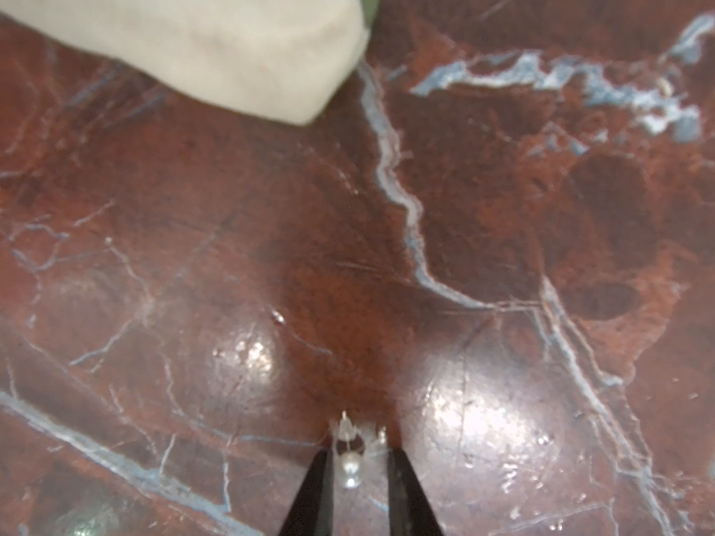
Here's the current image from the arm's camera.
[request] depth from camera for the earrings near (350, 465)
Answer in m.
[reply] 0.094 m.
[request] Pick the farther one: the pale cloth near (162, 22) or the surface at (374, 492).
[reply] The surface at (374, 492).
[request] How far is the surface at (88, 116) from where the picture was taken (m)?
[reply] 0.070 m.
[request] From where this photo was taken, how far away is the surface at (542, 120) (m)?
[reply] 0.068 m.
